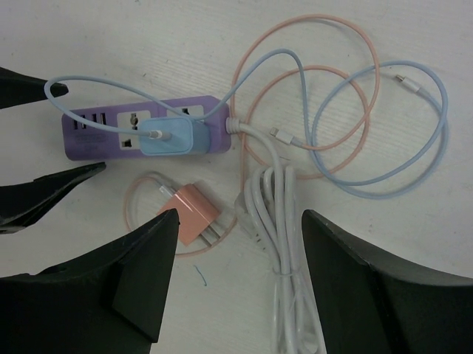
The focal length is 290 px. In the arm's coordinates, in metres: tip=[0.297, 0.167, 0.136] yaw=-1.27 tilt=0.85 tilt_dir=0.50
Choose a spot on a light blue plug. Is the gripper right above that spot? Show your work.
Light blue plug: at (189, 133)
Where the gripper would land: (266, 197)
Gap right in the image ≈ -0.048 m
Gap up in the image ≈ 0.050 m
Image right, in the arm's axes = (cos(yaw), sin(yaw)) = (cos(-1.27), sin(-1.27)) = (0.296, -0.955)
Image up, in the arm's axes = (-sin(yaw), cos(yaw)) = (0.955, 0.296)
Move = gap right * image right + gap up * image up = -0.048 * (0.296, -0.955) + 0.050 * (0.955, 0.296) = (0.034, 0.061) m
New position = tip + move = (0.297, 0.167) + (0.034, 0.061) = (0.331, 0.228) m
Length of the move = sqrt(0.034^2 + 0.061^2) = 0.070 m
Lined up (within 0.02 m)? 0.070 >= 0.02, so no
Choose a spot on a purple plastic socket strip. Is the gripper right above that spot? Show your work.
Purple plastic socket strip: at (86, 143)
Where the gripper would land: (266, 197)
Gap right in the image ≈ -0.170 m
Gap up in the image ≈ 0.047 m
Image right, in the arm's axes = (cos(yaw), sin(yaw)) = (cos(-1.27), sin(-1.27)) = (0.296, -0.955)
Image up, in the arm's axes = (-sin(yaw), cos(yaw)) = (0.955, 0.296)
Move = gap right * image right + gap up * image up = -0.170 * (0.296, -0.955) + 0.047 * (0.955, 0.296) = (-0.005, 0.176) m
New position = tip + move = (0.297, 0.167) + (-0.005, 0.176) = (0.292, 0.343) m
Length of the move = sqrt((-0.005)^2 + 0.176^2) = 0.176 m
Lined up (within 0.02 m)? 0.176 >= 0.02, so no
